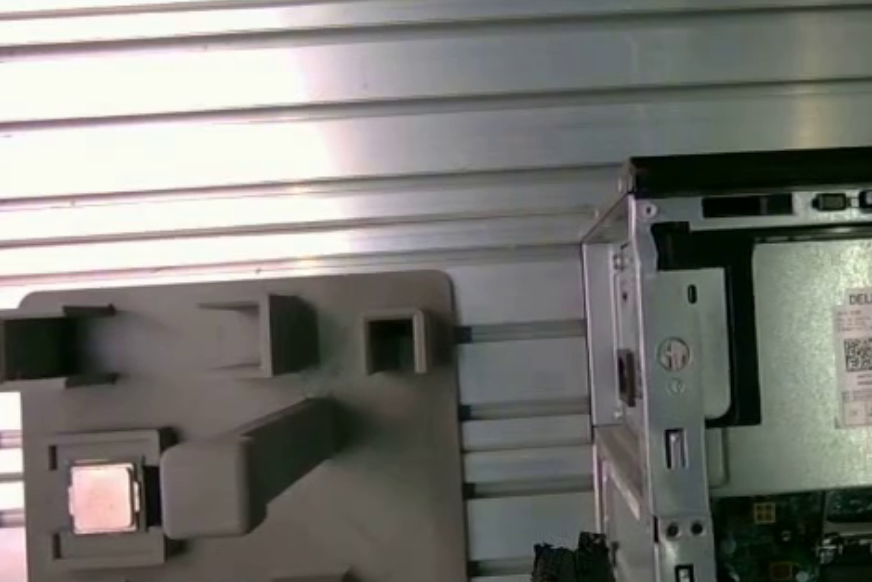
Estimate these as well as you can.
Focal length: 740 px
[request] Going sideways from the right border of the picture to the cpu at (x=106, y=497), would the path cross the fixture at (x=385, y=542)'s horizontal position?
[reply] Yes
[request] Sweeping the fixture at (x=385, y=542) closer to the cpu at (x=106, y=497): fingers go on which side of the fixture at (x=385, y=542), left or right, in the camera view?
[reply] Right
